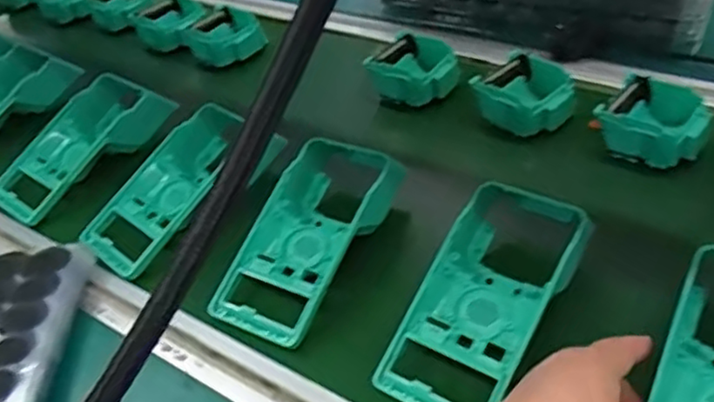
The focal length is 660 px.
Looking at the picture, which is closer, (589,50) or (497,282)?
(497,282)

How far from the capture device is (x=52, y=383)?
1.516ft

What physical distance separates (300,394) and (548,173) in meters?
0.30

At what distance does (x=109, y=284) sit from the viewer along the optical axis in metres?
0.54

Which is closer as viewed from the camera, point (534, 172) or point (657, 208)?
point (657, 208)

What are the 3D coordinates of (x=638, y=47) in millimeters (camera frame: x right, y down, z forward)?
(292, -159, 681)

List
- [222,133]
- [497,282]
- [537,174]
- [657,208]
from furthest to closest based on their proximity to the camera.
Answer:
1. [222,133]
2. [537,174]
3. [657,208]
4. [497,282]

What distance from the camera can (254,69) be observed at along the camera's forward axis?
0.79 m

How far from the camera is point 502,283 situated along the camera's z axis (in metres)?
0.48

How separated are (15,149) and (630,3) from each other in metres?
0.63

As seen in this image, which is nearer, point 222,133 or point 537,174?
point 537,174

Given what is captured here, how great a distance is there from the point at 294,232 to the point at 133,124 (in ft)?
0.79

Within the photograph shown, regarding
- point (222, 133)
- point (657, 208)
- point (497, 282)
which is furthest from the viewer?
point (222, 133)

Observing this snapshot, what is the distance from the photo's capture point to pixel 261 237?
0.53 metres

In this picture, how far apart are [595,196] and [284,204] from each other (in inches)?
10.22

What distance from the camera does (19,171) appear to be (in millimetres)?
665

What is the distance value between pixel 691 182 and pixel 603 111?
9.1cm

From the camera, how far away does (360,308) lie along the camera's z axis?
1.659 ft

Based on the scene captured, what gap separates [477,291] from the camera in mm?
456

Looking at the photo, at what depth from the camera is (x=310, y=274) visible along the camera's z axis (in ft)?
1.63

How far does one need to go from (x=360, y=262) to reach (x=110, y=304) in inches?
8.09

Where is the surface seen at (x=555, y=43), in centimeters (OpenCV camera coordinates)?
(20.4, -16.1, 67.4)

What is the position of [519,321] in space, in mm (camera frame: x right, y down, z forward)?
(108, 80, 436)
